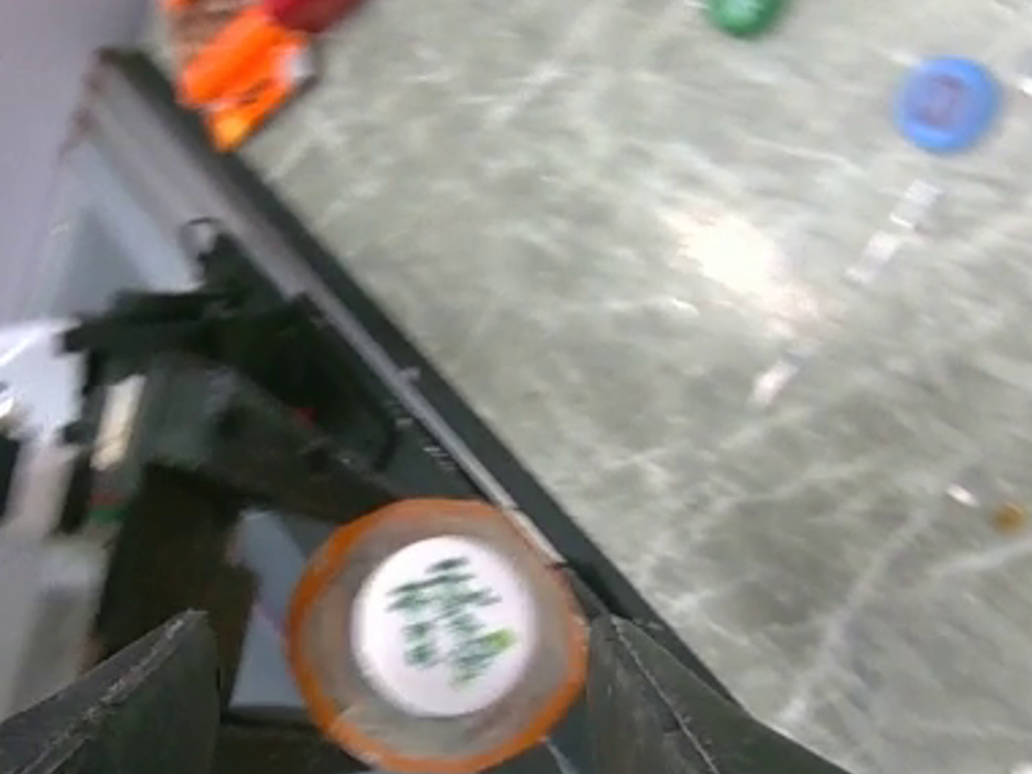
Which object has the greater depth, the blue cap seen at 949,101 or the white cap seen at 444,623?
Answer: The blue cap
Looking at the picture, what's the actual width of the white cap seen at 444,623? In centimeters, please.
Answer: Around 3.2 centimeters
